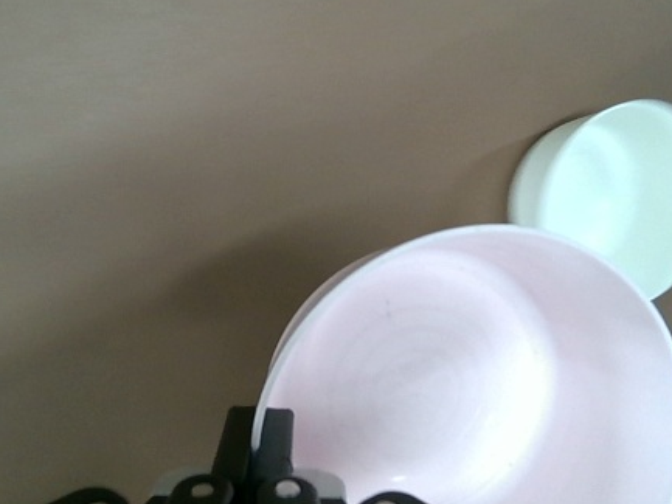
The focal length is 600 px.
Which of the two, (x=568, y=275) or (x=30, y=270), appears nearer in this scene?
(x=568, y=275)

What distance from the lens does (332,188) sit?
1.056ft

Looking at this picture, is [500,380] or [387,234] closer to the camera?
[500,380]

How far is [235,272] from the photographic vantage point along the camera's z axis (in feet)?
1.039

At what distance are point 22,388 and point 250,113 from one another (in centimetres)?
17.8

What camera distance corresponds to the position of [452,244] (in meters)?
0.184

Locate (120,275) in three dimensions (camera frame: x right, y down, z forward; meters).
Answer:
(-0.108, 0.012, 0.295)

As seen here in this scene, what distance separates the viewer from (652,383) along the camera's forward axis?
0.591ft

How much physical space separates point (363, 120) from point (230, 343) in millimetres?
139

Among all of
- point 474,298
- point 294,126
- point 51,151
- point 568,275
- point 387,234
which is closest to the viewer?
point 568,275

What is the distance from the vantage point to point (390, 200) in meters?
0.335

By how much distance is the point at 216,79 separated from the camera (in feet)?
0.944

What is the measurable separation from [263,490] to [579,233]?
12.22 inches

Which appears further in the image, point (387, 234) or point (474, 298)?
point (387, 234)

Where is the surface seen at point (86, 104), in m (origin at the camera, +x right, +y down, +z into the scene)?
(-0.117, -0.069, 0.271)

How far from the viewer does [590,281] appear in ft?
0.559

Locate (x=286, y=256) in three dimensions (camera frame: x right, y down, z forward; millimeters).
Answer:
(-27, 2, 324)

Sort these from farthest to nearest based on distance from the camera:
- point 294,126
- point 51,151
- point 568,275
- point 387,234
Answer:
1. point 387,234
2. point 294,126
3. point 51,151
4. point 568,275

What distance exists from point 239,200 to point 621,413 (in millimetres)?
193

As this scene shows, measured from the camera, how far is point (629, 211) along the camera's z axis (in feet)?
1.259

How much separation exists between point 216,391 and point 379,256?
203 millimetres

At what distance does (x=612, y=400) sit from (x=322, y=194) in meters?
0.176

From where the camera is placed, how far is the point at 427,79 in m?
0.326
